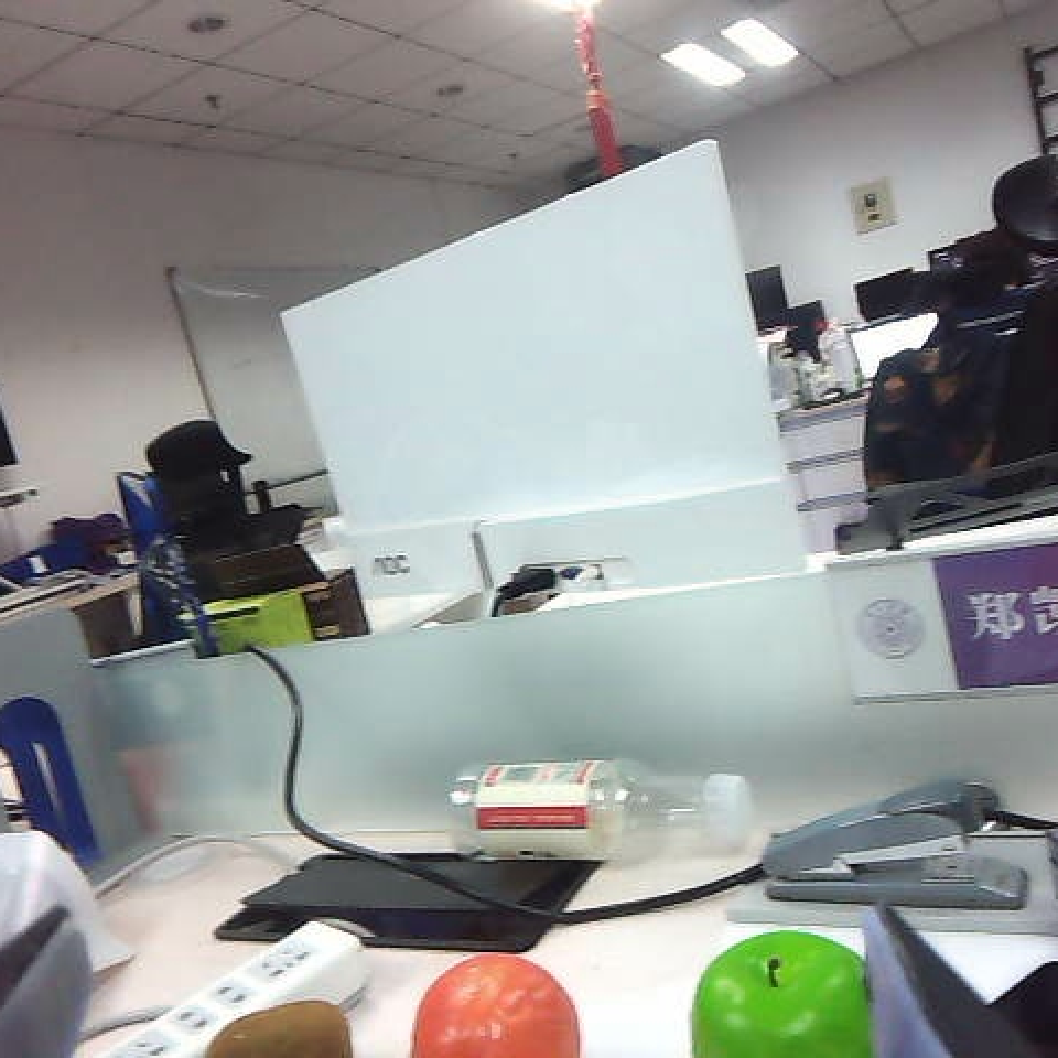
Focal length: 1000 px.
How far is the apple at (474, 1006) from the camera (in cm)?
43.4
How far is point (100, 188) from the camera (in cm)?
453.9
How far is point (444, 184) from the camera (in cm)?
645.4
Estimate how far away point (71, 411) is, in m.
4.246
